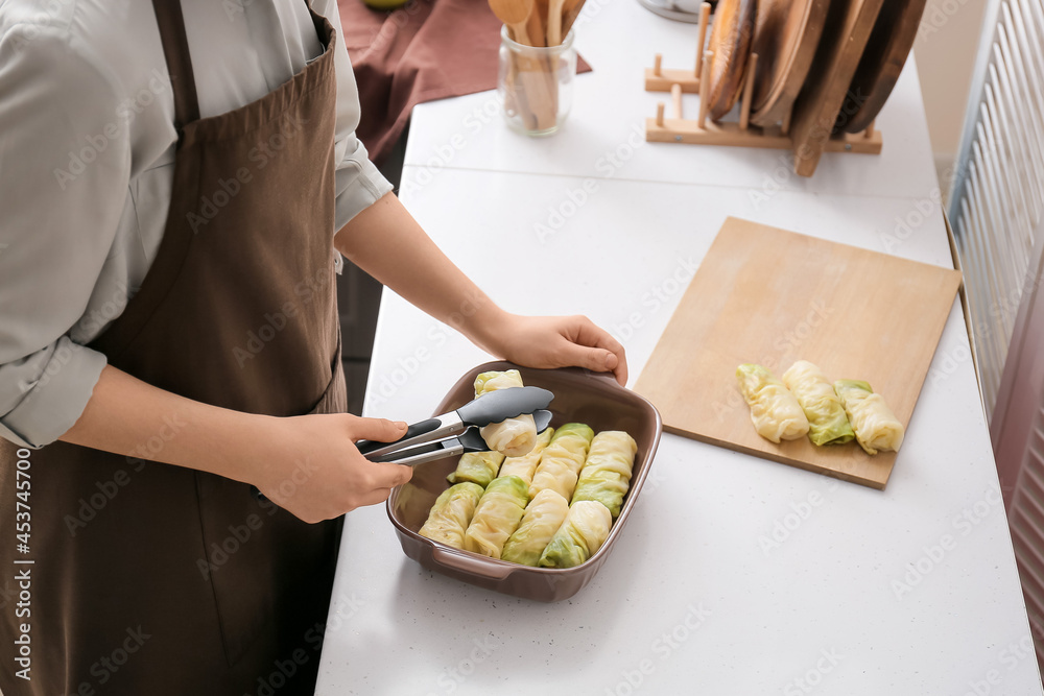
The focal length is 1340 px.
For my lab report, what is the width of the glass jar?
A: 0.07 m B: 0.10 m
B
Does the wooden cutting board seen at (791, 327) have a width larger than 0.5 m?
A: No B: Yes
A
narrower than 0.03 m, the stuffed cabbage roll seen at (608, 470)?
A: Yes B: No
B
